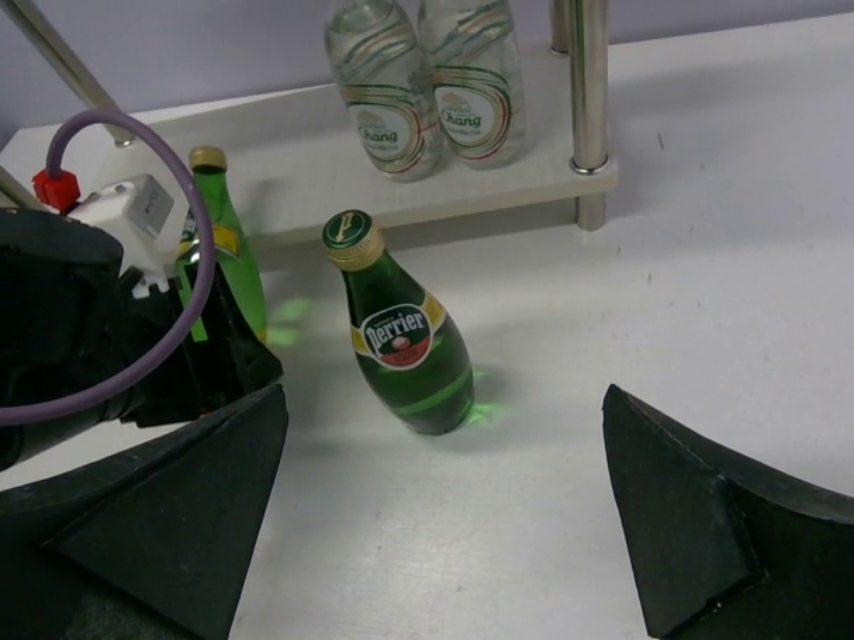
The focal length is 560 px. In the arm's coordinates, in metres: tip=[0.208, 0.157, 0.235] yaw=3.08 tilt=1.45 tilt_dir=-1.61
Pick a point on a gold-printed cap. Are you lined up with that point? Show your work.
Gold-printed cap: at (352, 238)
Spot straight below the gripper: (540, 563)
Gap right in the picture: about -0.058 m
Gap up in the picture: about 0.112 m
Picture right, in the arm's axes = (cos(yaw), sin(yaw)) = (cos(3.08), sin(3.08)) = (-0.998, 0.062)
Picture up, in the arm's axes = (-sin(yaw), cos(yaw)) = (-0.062, -0.998)
Move = gap right * picture right + gap up * picture up = -0.058 * (-0.998, 0.062) + 0.112 * (-0.062, -0.998) = (0.051, -0.115) m
Goal = tip + move = (0.208, 0.157) + (0.051, -0.115) = (0.259, 0.042) m
Distance to move = sqrt(0.051^2 + (-0.115)^2) = 0.126 m
Lined up (within 0.02 m)? 0.126 >= 0.02, so no
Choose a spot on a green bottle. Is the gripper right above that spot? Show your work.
Green bottle: at (235, 259)
Spot straight below the gripper: (540, 563)
Gap right in the picture: about -0.189 m
Gap up in the picture: about 0.190 m
Picture right, in the arm's axes = (cos(yaw), sin(yaw)) = (cos(3.08), sin(3.08)) = (-0.998, 0.062)
Picture up, in the arm's axes = (-sin(yaw), cos(yaw)) = (-0.062, -0.998)
Move = gap right * picture right + gap up * picture up = -0.189 * (-0.998, 0.062) + 0.190 * (-0.062, -0.998) = (0.177, -0.201) m
Goal = tip + move = (0.208, 0.157) + (0.177, -0.201) = (0.385, -0.044) m
Distance to move = sqrt(0.177^2 + (-0.201)^2) = 0.268 m
Lined up (within 0.02 m)? 0.268 >= 0.02, so no
